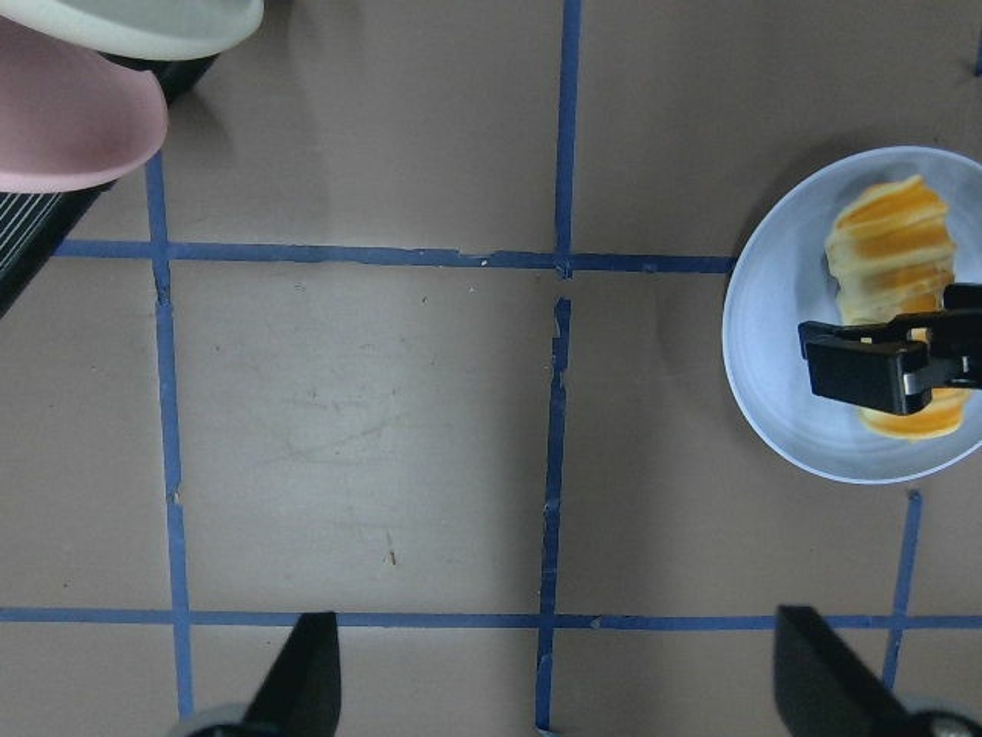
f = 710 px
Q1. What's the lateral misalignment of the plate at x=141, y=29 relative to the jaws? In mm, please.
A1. Best guess: 149 mm left.

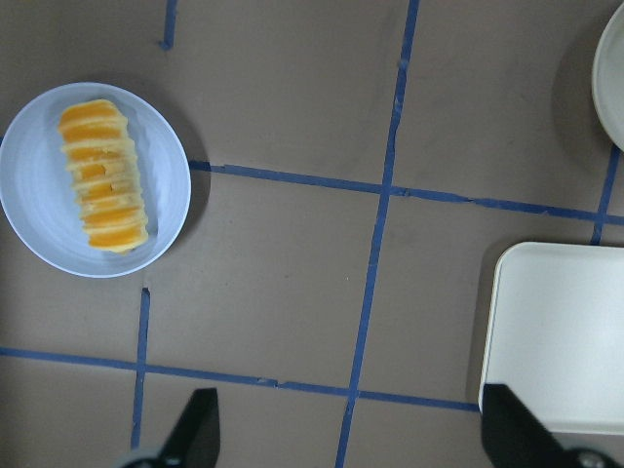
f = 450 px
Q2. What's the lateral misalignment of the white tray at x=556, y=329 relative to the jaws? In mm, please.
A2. Best guess: 260 mm right.

